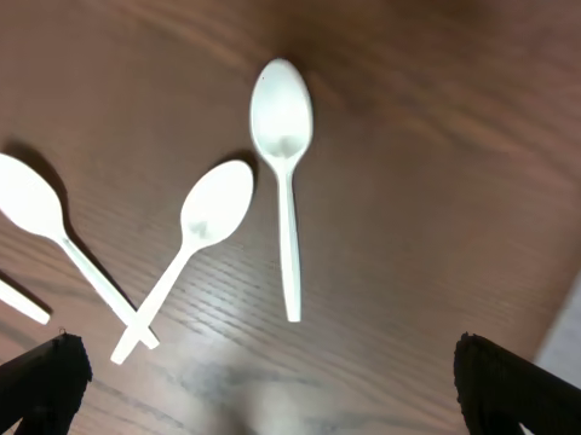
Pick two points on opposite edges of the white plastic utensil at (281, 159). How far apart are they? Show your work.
True span ≈ 13.3 cm
Opposite edges: (281, 59), (281, 268)
Apparent span = 268 - 59 = 209 px
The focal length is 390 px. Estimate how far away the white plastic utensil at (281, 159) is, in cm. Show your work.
Depth = focal length · true span / apparent span = 390 · 13.3 / 209 = 24.8 cm
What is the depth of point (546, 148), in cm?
24.5
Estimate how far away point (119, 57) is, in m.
0.25
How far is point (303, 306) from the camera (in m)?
0.27
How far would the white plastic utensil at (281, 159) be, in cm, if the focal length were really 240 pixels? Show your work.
Depth = focal length · true span / apparent span = 240 · 13.3 / 209 = 15.3 cm
